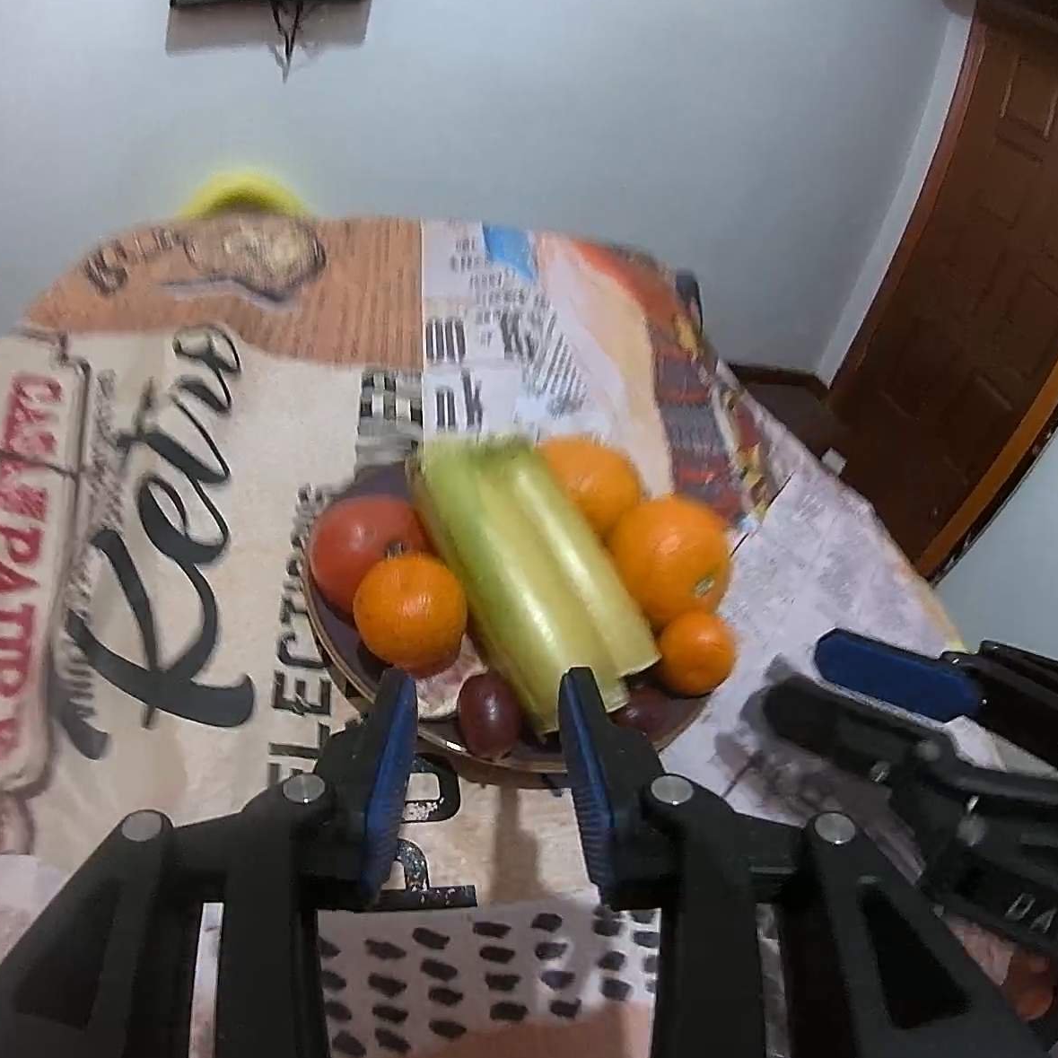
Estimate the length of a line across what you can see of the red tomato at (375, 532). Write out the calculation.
Actual span ≈ 4.6 cm
Endpoints: (313, 579), (411, 505)
Span in pixels = √((411 − 313)² + (579 − 505)²) = 123 px
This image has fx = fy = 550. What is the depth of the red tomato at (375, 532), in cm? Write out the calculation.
Distance from the camera = focal length × actual span ÷ span in pixels = 550 × 4.6 ÷ 123 = 20.6 cm
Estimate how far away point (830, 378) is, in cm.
188.2
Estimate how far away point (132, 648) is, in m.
0.189
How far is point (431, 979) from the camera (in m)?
0.135
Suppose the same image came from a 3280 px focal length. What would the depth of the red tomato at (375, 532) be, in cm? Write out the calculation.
Distance from the camera = focal length × actual span ÷ span in pixels = 3280 × 4.6 ÷ 123 = 122.7 cm
